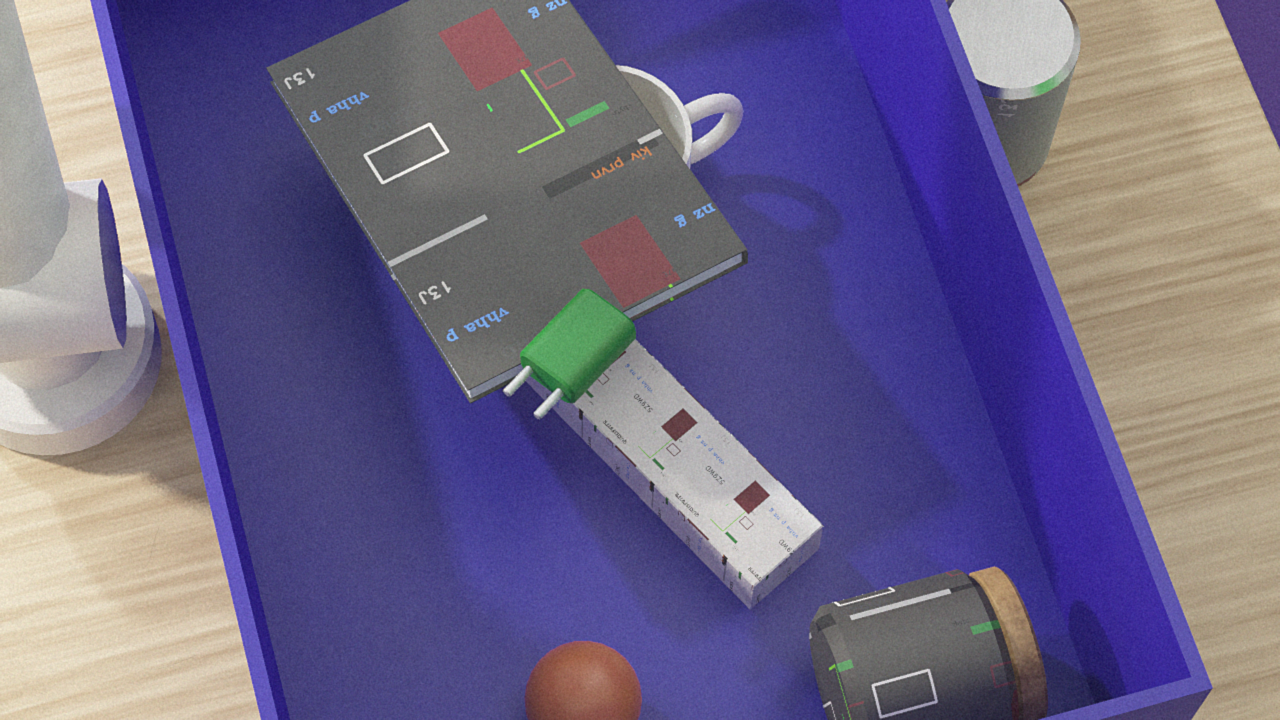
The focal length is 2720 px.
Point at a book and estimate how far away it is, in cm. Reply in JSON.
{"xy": [502, 173], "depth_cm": 136.0}
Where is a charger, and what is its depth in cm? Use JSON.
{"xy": [575, 349], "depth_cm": 128.1}
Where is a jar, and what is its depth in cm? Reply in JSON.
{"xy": [930, 652], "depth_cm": 126.9}
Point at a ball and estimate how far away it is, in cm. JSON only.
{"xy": [583, 685], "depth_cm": 129.1}
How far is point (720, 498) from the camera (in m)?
1.355
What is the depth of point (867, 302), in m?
1.440
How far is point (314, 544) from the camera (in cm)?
137.9
